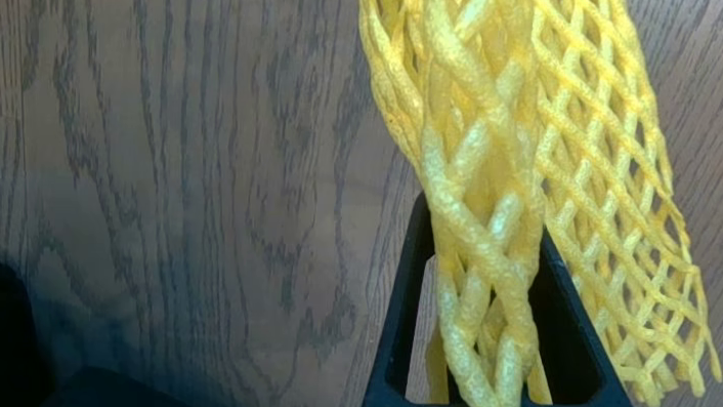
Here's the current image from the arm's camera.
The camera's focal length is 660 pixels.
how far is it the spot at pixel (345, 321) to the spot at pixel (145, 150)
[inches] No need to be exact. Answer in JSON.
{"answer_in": 7}
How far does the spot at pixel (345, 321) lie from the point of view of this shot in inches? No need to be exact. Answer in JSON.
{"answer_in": 19}
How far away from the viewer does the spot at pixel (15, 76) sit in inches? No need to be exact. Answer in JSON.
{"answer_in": 17}
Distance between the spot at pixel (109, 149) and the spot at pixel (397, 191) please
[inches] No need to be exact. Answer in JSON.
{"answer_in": 8}
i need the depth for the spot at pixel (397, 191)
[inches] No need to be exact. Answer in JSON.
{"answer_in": 17}
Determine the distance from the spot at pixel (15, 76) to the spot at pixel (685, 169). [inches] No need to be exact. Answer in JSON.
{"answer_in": 17}
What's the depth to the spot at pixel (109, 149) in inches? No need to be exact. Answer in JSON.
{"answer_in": 18}
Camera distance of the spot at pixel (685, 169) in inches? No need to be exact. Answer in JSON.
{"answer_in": 16}
